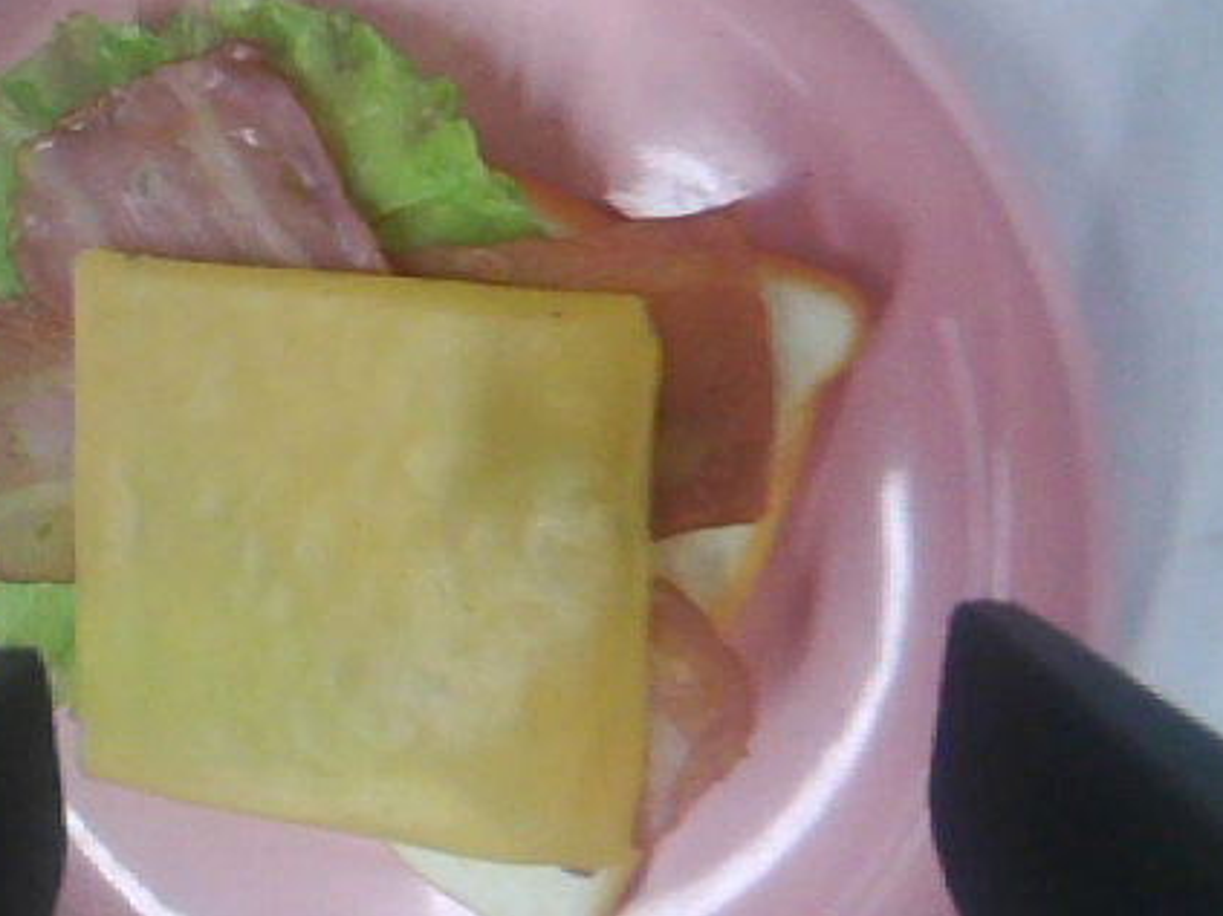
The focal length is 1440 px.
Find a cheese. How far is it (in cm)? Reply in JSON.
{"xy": [362, 492], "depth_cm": 18.9}
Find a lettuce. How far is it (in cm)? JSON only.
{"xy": [406, 154], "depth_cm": 19.7}
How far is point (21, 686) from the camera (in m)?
0.110
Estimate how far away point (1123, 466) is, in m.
0.203
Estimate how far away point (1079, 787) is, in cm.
9.5
